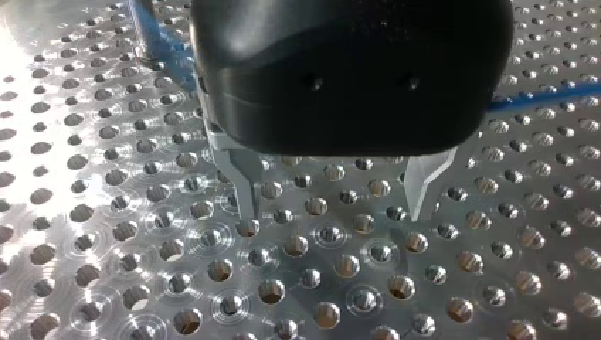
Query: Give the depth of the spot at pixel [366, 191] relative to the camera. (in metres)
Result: 0.177m
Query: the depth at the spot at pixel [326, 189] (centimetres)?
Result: 17.8cm
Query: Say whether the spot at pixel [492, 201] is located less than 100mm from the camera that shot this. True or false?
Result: false
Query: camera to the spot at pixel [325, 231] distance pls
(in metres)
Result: 0.165m
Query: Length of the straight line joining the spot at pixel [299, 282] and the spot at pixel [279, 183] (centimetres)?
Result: 4.6cm
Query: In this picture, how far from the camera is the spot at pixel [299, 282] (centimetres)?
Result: 15.1cm
